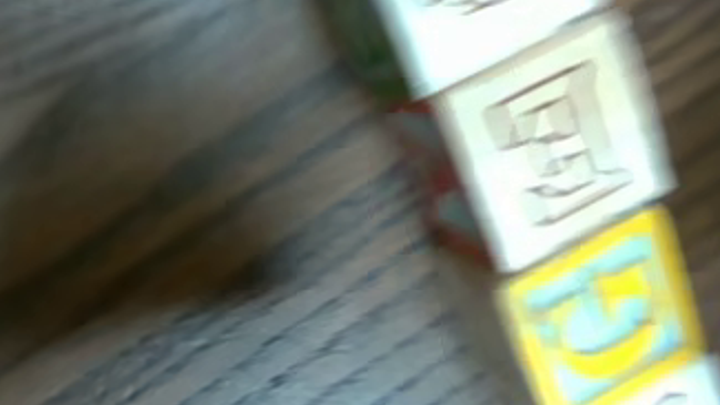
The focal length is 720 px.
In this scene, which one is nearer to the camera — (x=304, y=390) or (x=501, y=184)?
(x=501, y=184)

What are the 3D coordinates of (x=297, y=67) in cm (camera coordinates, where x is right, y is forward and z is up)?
(-1.1, 12.6, 2.3)

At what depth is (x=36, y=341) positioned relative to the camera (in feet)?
0.402

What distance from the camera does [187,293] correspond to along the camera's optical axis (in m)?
0.127

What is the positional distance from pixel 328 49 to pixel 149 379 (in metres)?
0.067

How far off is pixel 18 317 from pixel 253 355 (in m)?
0.041

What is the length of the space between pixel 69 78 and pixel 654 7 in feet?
0.351

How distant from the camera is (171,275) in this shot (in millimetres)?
126

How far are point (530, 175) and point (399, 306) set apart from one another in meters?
0.043

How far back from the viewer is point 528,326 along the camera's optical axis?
11.1cm

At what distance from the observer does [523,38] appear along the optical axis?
4.06 inches

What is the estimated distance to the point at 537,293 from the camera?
0.362 feet

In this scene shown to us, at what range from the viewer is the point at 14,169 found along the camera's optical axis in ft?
0.386

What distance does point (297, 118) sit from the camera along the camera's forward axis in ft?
0.418

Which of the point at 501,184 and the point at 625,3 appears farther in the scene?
the point at 625,3

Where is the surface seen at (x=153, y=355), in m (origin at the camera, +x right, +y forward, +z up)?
(-0.037, 0.128, -0.027)

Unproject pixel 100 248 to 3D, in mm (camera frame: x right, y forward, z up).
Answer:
(-44, 123, -8)

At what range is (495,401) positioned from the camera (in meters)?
0.146

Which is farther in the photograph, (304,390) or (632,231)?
(304,390)

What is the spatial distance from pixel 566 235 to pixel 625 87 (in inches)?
0.93

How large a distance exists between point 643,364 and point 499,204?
4.0 cm
